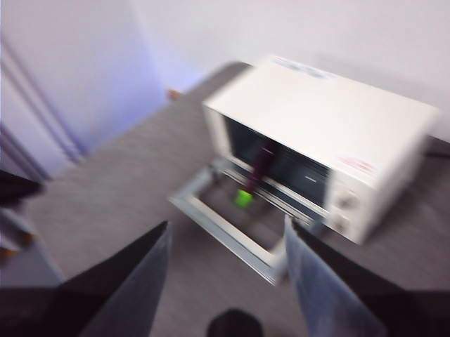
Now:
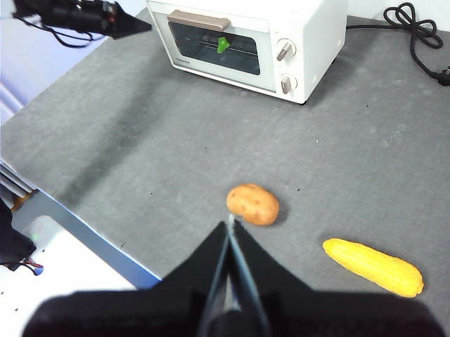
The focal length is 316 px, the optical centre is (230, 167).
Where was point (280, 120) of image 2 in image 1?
hidden
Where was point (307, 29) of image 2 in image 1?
[378, 188]
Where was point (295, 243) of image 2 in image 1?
out of view
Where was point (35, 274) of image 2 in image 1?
out of view
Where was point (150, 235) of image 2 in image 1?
out of view
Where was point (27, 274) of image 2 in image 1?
out of view
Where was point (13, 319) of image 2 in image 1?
out of view
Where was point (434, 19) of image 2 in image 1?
out of view
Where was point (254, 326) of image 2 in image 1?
on the gripper
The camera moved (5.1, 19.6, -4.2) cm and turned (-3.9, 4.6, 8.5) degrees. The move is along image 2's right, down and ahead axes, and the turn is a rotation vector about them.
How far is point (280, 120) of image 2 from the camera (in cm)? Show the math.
Match in image 1: hidden, so can't triangulate
Estimated depth ≈ 66.3 cm
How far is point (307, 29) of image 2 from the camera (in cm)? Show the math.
Match in image 1: (378, 188)
Lens distortion: small
Without the rotation = (378, 188) rotated by (3.9, -4.6, -8.5) degrees = (348, 147)
Shift in y = 147 − 29 = 118 px
Pixels from centre = 147 − 167 = -20 px
Depth = (focal length × move down − pixels from centre × move ahead) / shift = (316 × 19.6 − (-20) × (-4.2)) / 118 = (6193.6 − 84) / 118 = 6109.6 / 118 = 51.8 cm
